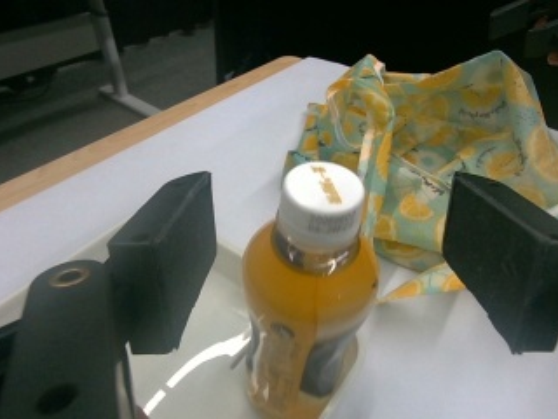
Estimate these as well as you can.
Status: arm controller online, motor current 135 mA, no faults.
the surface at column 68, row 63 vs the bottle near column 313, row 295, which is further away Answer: The surface at column 68, row 63.
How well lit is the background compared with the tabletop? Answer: Much darker
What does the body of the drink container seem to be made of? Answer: Clear plastic
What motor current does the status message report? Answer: 135 mA
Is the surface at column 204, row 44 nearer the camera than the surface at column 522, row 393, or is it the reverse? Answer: The surface at column 522, row 393.
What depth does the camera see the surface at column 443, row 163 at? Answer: 15.8 inches.
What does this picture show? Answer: A bottle of amber-coloured drink with a white cap stands between two dark gripper jaws, with a fruit-patterned bag behind it on a white surface.
